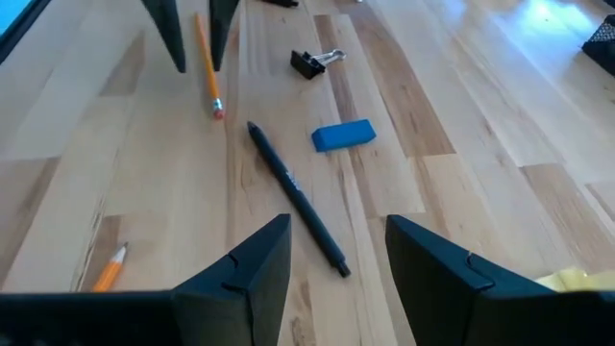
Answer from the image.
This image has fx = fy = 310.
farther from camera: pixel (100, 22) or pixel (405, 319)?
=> pixel (100, 22)
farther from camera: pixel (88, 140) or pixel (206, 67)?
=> pixel (206, 67)
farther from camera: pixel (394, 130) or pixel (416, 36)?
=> pixel (416, 36)
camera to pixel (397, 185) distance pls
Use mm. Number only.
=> 229
